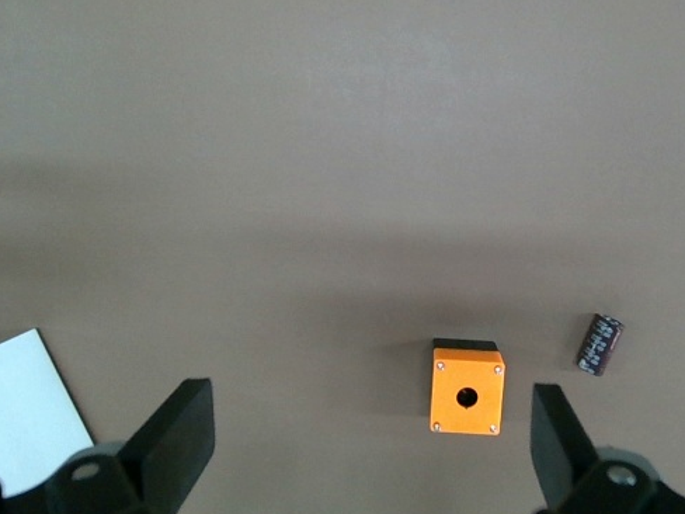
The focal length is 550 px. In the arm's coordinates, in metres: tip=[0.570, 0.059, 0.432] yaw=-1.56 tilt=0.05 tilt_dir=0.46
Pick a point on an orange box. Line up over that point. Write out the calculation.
Orange box: pixel (468, 368)
Spot straight below the gripper: (408, 224)
Error right in the picture: about 0.060 m
Error up in the picture: about -0.143 m
Picture right, in the arm's axes = (cos(yaw), sin(yaw)) = (cos(-1.56), sin(-1.56)) = (0.011, -1.000)
Picture up, in the arm's axes = (-sin(yaw), cos(yaw)) = (1.000, 0.011)
Move = error right * picture right + error up * picture up = 0.060 * (0.011, -1.000) + (-0.143) * (1.000, 0.011) = (-0.142, -0.062) m
Goal = tip + move = (0.570, 0.059) + (-0.142, -0.062) = (0.428, -0.003) m
Length of the move = sqrt((-0.142)^2 + (-0.062)^2) = 0.155 m
Lined up before the move (within 0.02 m)? 0.155 >= 0.02, so no
